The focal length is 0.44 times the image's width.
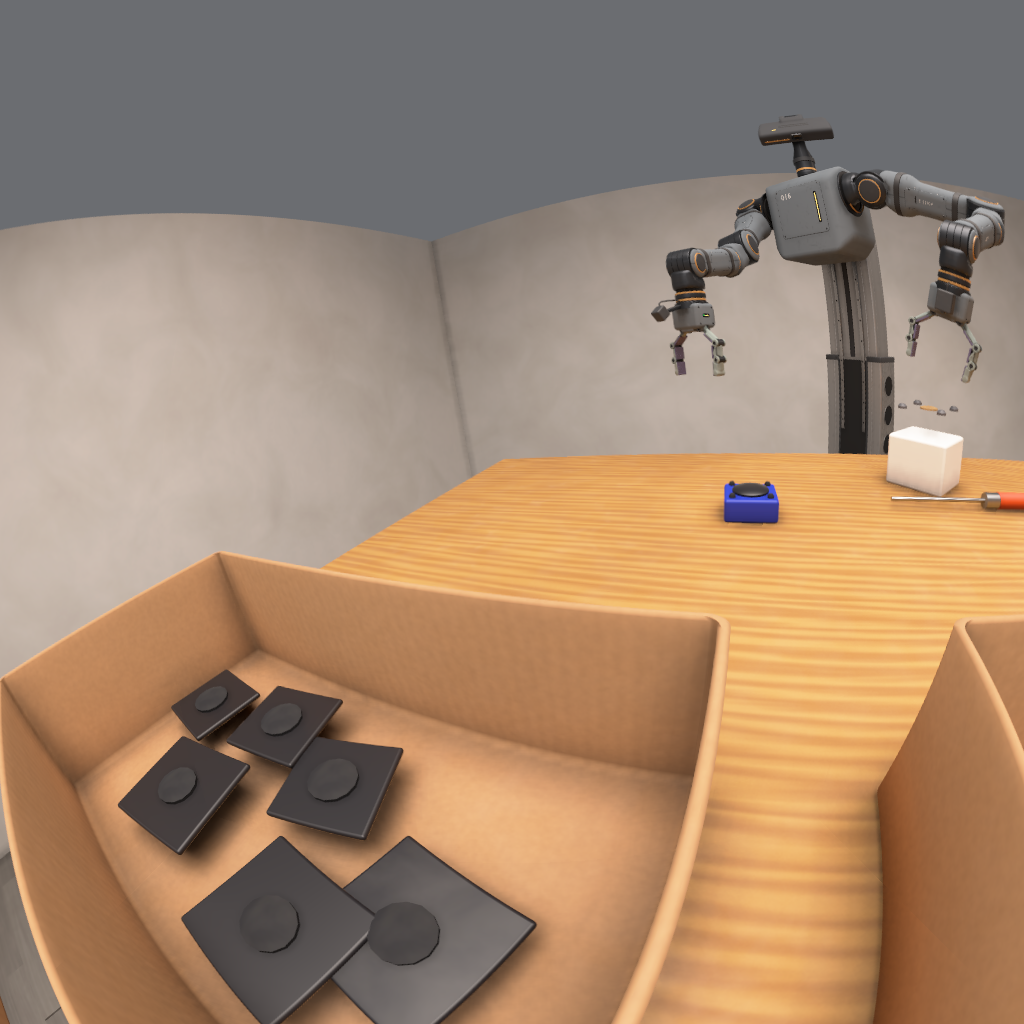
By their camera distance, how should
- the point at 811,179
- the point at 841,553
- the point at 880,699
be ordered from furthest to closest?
the point at 811,179 → the point at 841,553 → the point at 880,699

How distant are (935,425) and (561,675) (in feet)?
9.326

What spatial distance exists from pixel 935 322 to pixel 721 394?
1424 mm

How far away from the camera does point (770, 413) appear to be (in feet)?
7.128

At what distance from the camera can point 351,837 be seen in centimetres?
19.4

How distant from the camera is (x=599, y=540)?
0.599m

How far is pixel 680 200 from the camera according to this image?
1.934 metres

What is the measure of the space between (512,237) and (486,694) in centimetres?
283.1

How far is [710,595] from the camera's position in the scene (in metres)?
0.424

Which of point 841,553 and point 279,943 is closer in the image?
point 279,943

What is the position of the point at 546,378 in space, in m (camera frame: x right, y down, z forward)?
(0.215, -0.833, 2.703)

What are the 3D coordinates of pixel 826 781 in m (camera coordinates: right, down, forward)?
(0.195, 0.167, 0.193)

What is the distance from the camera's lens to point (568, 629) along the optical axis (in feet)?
0.732

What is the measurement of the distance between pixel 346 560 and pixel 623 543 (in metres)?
0.421

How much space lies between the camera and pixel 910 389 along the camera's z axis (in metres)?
1.713

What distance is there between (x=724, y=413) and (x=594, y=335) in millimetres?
881

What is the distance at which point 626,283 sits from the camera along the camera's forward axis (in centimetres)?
226.6

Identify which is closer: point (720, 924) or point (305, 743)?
point (720, 924)

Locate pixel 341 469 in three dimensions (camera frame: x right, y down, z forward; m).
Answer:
(-0.859, -0.214, 2.137)

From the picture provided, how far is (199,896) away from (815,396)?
2.777m

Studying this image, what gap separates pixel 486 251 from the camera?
253.8cm

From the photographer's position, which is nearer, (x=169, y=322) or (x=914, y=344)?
(x=914, y=344)

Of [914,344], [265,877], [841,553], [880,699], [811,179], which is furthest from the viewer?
[811,179]
